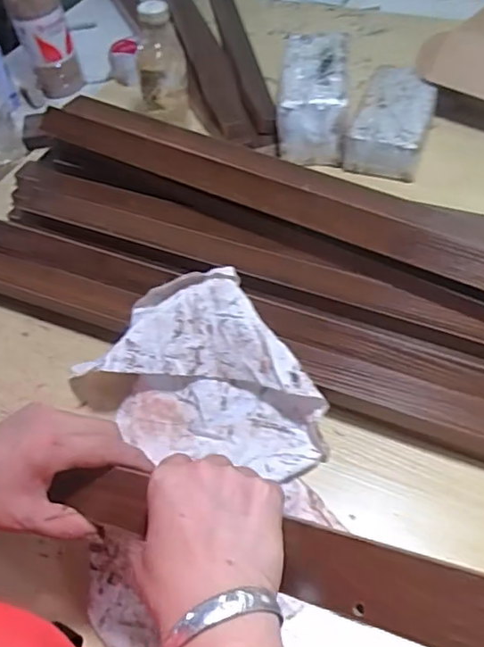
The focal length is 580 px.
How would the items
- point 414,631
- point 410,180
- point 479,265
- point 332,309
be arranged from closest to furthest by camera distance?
point 414,631 < point 479,265 < point 332,309 < point 410,180

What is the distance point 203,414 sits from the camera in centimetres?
59.1

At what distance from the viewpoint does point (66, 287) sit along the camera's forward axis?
0.67m

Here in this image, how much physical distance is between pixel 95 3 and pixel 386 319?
1.09 metres

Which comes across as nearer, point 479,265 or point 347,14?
point 479,265

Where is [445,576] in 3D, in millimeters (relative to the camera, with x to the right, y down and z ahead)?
(101, 125, 297)

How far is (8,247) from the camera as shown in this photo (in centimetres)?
72.3

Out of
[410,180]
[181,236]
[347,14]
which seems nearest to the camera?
[181,236]

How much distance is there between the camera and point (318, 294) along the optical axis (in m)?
0.65

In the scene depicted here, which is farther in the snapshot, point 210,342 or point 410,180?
point 410,180

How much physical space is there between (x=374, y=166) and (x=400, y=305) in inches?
11.00

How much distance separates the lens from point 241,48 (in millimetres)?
980

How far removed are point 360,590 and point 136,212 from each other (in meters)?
0.55

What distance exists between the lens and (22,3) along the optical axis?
92.6cm

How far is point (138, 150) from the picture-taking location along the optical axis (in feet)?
2.38

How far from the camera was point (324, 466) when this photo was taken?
22.59 inches

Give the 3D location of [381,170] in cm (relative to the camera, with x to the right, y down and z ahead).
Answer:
(19.7, -21.6, 81.1)

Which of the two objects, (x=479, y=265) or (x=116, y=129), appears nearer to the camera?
(x=479, y=265)

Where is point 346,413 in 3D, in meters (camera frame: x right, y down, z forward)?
(0.104, 0.089, 0.587)

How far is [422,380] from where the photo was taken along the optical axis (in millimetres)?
569

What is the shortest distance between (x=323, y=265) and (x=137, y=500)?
1.184 feet

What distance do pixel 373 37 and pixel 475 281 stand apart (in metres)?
0.72

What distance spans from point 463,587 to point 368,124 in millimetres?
659
